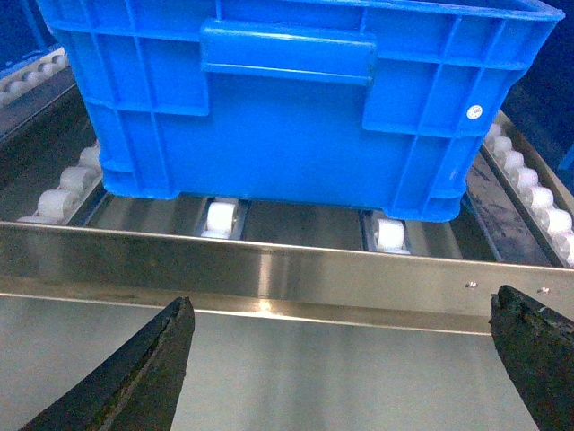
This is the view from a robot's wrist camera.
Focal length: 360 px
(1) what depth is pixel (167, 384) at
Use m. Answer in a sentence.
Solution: The estimated depth of pixel (167, 384) from the camera is 0.082 m.
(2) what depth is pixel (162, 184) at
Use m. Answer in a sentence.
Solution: The estimated depth of pixel (162, 184) from the camera is 0.294 m.
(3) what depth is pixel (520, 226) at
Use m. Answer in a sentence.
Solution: The estimated depth of pixel (520, 226) from the camera is 0.324 m.
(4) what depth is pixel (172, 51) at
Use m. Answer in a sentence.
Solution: The estimated depth of pixel (172, 51) from the camera is 0.225 m.
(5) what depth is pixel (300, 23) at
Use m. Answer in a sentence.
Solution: The estimated depth of pixel (300, 23) from the camera is 0.211 m.
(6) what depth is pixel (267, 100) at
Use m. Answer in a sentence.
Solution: The estimated depth of pixel (267, 100) from the camera is 0.238 m.
